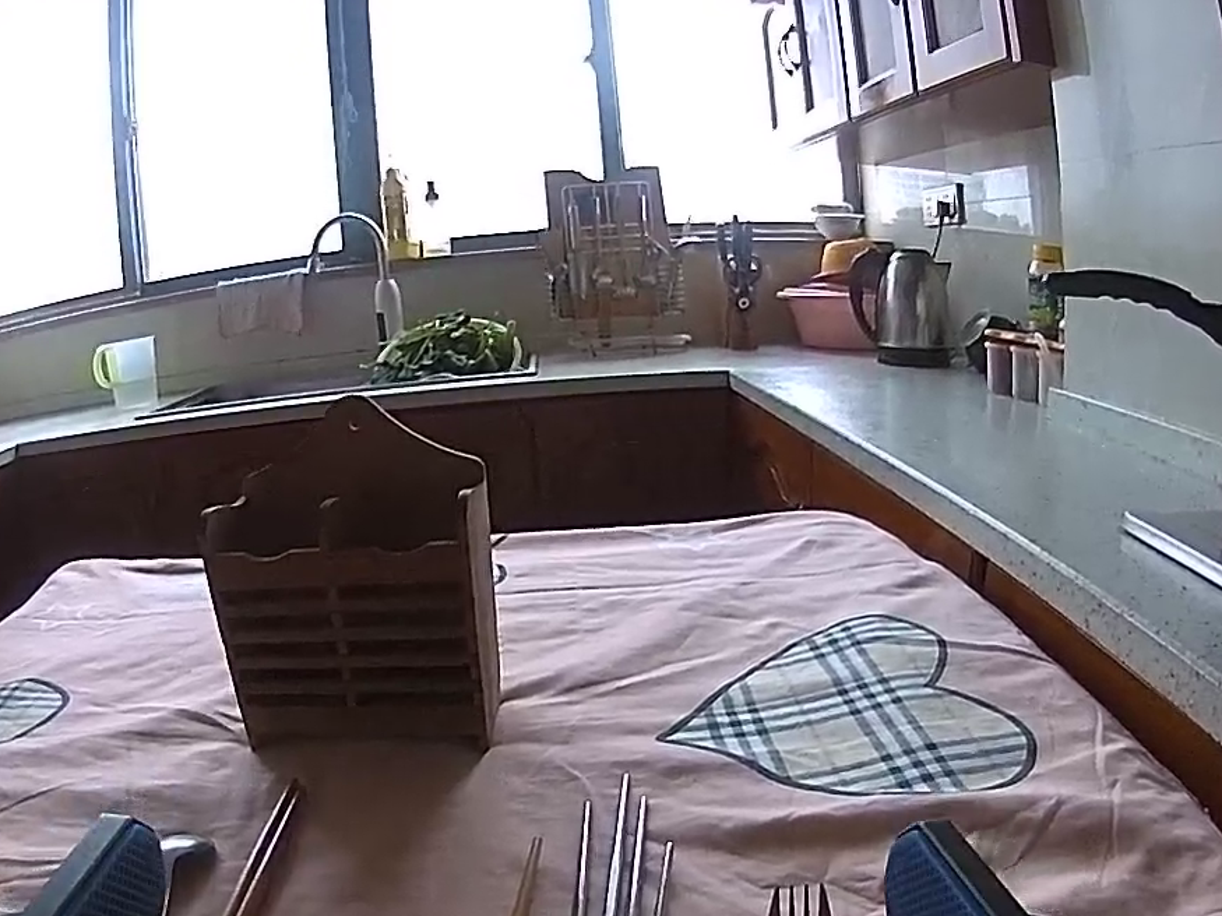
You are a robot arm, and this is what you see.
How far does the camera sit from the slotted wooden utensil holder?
43.5 cm
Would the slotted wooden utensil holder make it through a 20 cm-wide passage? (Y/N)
Y
